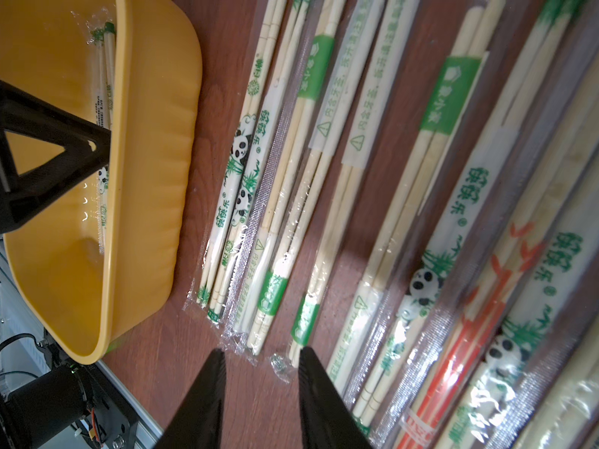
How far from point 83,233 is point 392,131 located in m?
0.29

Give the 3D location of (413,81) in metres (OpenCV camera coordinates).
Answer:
(0.048, -0.058, 0.116)

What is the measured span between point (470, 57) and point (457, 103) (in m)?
0.02

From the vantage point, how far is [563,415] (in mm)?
113

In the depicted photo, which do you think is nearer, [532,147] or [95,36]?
[532,147]

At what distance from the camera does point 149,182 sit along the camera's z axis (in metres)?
0.13

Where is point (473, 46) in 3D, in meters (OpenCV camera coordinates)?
(0.067, -0.065, 0.107)

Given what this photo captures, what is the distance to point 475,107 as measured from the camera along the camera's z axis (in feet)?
0.36

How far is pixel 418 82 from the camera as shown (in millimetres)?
116

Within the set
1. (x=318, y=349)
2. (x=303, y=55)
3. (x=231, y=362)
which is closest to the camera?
(x=303, y=55)

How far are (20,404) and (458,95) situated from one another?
17.03 inches

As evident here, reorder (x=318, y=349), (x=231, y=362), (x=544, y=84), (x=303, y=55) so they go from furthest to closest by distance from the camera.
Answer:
1. (x=231, y=362)
2. (x=318, y=349)
3. (x=303, y=55)
4. (x=544, y=84)

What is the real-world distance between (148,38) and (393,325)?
0.17m

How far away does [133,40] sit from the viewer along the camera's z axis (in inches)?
4.00

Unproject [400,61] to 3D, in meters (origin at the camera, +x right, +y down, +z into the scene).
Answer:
(0.043, -0.067, 0.116)

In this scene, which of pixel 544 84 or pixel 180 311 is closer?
pixel 544 84

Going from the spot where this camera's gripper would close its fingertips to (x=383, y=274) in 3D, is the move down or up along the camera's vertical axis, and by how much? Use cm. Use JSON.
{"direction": "up", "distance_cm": 2.7}

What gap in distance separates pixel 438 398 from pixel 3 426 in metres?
0.38

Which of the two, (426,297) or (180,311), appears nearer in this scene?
(426,297)

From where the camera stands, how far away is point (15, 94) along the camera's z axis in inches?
4.35

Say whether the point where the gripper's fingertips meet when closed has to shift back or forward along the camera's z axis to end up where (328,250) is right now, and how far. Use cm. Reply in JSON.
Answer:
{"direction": "forward", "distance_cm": 4.5}

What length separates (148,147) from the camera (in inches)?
4.89

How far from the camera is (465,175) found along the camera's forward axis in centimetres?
11.3

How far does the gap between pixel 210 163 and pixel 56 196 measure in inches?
3.82

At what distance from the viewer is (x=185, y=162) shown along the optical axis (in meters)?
0.16

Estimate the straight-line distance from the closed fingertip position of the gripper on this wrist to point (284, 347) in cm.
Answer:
7.3

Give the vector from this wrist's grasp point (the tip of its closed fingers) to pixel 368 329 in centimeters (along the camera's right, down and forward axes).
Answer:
(4.7, 0.1, 4.3)
